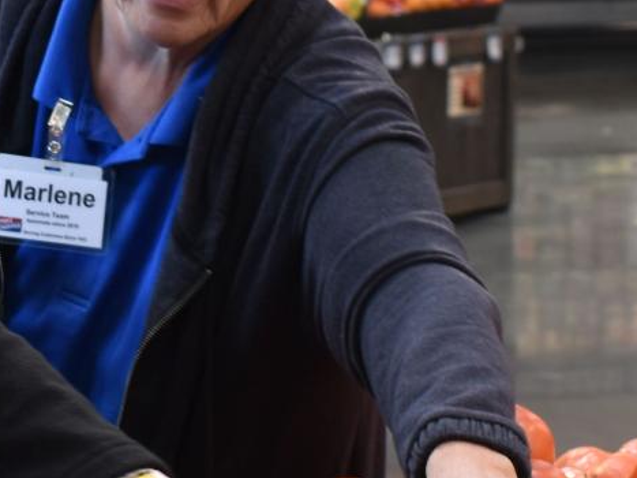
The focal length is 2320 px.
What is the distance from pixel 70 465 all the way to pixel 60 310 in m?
0.63

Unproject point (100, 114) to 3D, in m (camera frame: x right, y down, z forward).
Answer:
(-0.22, -0.13, 2.39)

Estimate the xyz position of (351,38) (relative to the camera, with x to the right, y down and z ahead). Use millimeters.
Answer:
(32, -204, 2385)

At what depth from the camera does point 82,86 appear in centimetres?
241

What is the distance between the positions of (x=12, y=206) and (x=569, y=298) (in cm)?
617

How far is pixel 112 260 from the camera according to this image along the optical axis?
2361 millimetres

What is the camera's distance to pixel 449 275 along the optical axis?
6.78 feet

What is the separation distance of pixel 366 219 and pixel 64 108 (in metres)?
0.40

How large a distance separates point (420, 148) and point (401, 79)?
7604mm

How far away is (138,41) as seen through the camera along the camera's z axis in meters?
2.38

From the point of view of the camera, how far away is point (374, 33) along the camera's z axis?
9687 millimetres

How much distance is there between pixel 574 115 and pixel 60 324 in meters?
12.8

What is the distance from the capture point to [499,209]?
35.1 ft

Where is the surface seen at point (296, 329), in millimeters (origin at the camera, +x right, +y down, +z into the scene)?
(-23, 91, 2343)

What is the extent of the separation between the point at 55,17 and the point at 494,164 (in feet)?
27.3

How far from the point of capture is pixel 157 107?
238cm

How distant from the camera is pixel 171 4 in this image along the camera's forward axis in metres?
2.26

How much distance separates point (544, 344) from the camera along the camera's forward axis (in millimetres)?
7568
